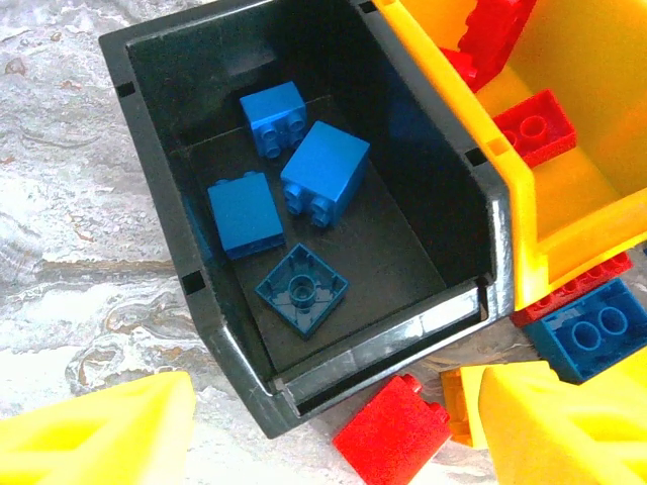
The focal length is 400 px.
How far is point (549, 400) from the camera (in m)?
0.071
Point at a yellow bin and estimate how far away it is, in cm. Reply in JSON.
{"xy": [566, 202], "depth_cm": 22.7}
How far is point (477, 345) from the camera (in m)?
0.202
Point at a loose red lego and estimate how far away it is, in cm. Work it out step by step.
Location: (392, 437)
Edge pixels: (364, 405), (424, 464)
Size in the image = √((424 - 364)² + (464 - 405)²) = 84 px
True size ≈ 3.2 cm
Distance = focal length × true size / size in the image = 400 × 3.2 / 84 = 15.2 cm
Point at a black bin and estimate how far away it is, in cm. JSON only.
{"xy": [152, 162], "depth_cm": 14.9}
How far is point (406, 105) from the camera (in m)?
0.170
